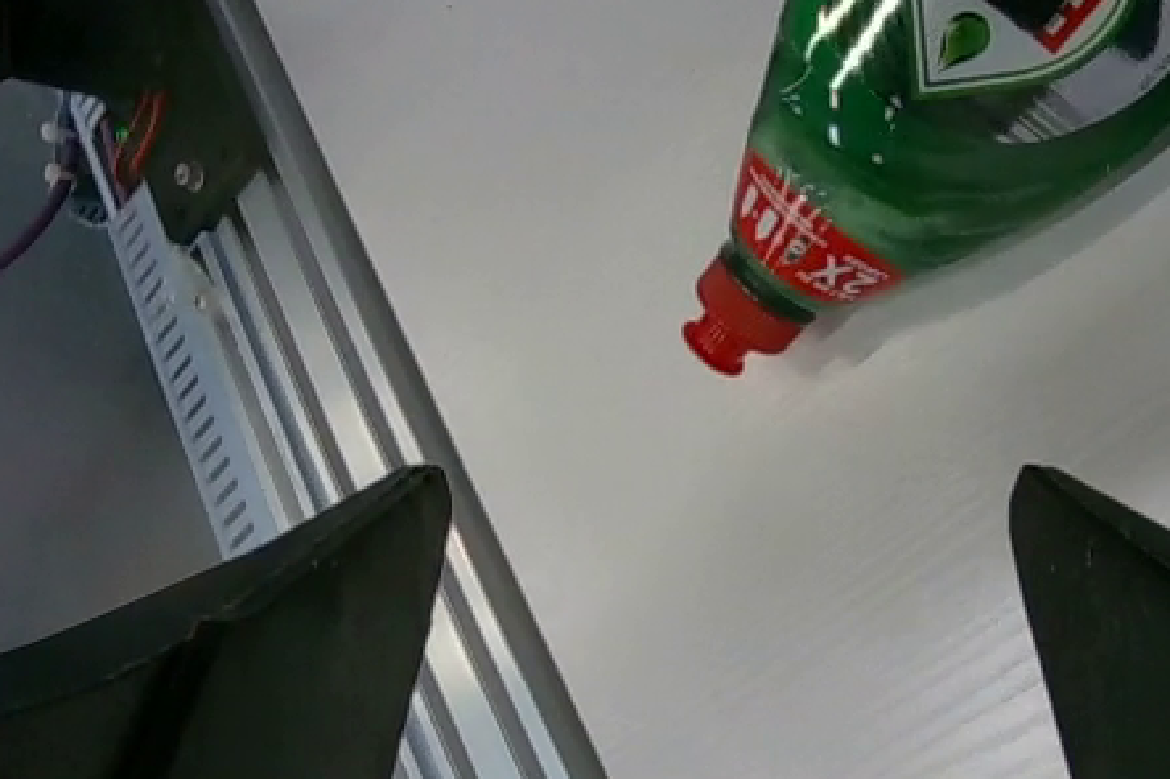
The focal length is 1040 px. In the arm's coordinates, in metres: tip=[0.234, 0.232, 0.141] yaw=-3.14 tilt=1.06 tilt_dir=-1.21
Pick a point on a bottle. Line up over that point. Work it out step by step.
Bottle: at (923, 130)
Spot straight below the gripper: (1009, 469)
Gap right in the picture ~ -0.001 m
Gap up in the picture ~ 0.074 m
Picture right, in the arm's axes = (cos(yaw), sin(yaw)) = (cos(-3.14), sin(-3.14)) = (-1.000, -0.002)
Picture up, in the arm's axes = (-sin(yaw), cos(yaw)) = (0.002, -1.000)
Move = gap right * picture right + gap up * picture up = -0.001 * (-1.000, -0.002) + 0.074 * (0.002, -1.000) = (0.001, -0.074) m
Goal = tip + move = (0.234, 0.232) + (0.001, -0.074) = (0.235, 0.158) m
Distance to move = sqrt(0.001**2 + (-0.074)**2) = 0.074 m
Already lined up (within 0.02 m)? 0.074 >= 0.02, so no
